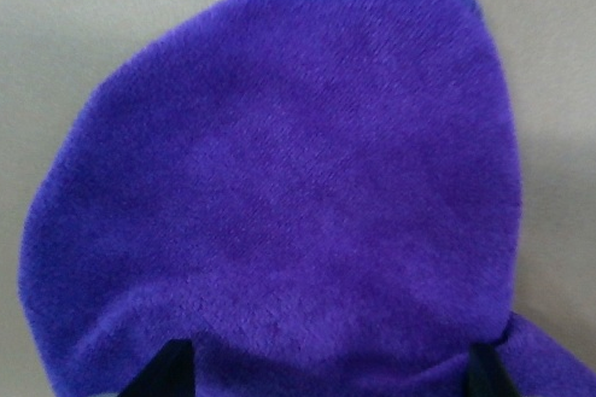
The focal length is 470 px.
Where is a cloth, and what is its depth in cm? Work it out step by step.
Position in the image: (284, 191)
Opposite edges: (39, 352), (519, 178)
Apparent size = sqrt((519 - 39)**2 + (352 - 178)**2) = 511 px
True size ~ 16.7 cm
Distance = focal length * true size / apparent size = 470 * 16.7 / 511 = 15.4 cm
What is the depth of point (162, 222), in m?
0.153
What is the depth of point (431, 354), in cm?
15.1
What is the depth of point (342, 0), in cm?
13.4
